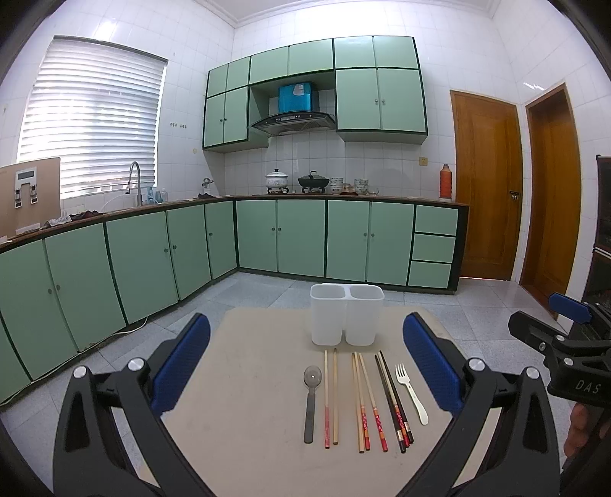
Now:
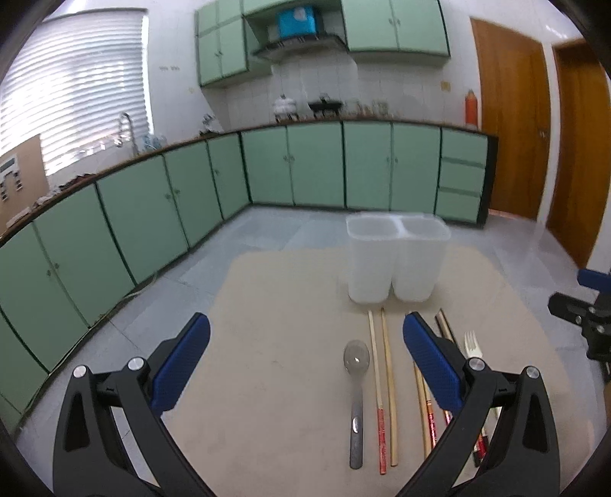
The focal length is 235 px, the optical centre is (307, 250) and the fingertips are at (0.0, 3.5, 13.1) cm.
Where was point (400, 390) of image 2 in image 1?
[341, 397]
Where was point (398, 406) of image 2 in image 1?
[339, 406]
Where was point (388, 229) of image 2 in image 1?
[340, 293]
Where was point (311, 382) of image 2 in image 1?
[279, 389]
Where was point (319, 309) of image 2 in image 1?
[289, 347]
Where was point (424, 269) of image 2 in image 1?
[366, 322]
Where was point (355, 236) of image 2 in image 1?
[315, 297]
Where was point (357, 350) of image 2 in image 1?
[313, 371]
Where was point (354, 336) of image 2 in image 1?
[312, 363]
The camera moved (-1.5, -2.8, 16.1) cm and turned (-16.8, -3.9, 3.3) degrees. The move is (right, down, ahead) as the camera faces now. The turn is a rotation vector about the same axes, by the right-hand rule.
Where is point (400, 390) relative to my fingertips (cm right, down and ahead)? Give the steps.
In image 1: (341, 397)
Lens distortion: noticeable, but triangulation still works here
Without the rotation = (341, 397) rotated by (16.8, 3.9, -3.3) degrees = (358, 313)
Shift in y = 313 − 390 = -77 px
Pixels from centre = 313 − 250 = 63 px
Depth = (focal length × move down − pixels from centre × move ahead) / shift = (235 × (-2.8) − 63 × 16.1) / (-77) = (-658 − 1014.3) / (-77) = -1672.3 / (-77) = 21.7 cm
Right of the camera ≈ 10.5 cm
Down from the camera ≈ 15.8 cm
Offset = (right, down, depth) − fingertips = (10.5, 15.8, 21.7) − (0.0, 3.5, 13.1) = (10.5, 12.3, 8.6) cm
Would the fingertips close on that exact spot? no
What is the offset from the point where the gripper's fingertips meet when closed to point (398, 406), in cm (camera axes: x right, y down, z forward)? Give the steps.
In image 1: (339, 406)
Lens distortion: noticeable, but triangulation still works here
Without the rotation = (339, 406) rotated by (16.8, 3.9, -3.3) degrees = (356, 320)
Shift in y = 320 − 406 = -86 px
Pixels from centre = 320 − 250 = 70 px
Depth = (focal length × move down − pixels from centre × move ahead) / shift = (235 × (-2.8) − 70 × 16.1) / (-86) = (-658 − 1127) / (-86) = -1785 / (-86) = 20.8 cm
Right of the camera ≈ 10.3 cm
Down from the camera ≈ 17.5 cm
Offset = (right, down, depth) − fingertips = (10.3, 17.5, 20.8) − (0.0, 3.5, 13.1) = (10.3, 14.0, 7.7) cm
Would the fingertips close on that exact spot? no
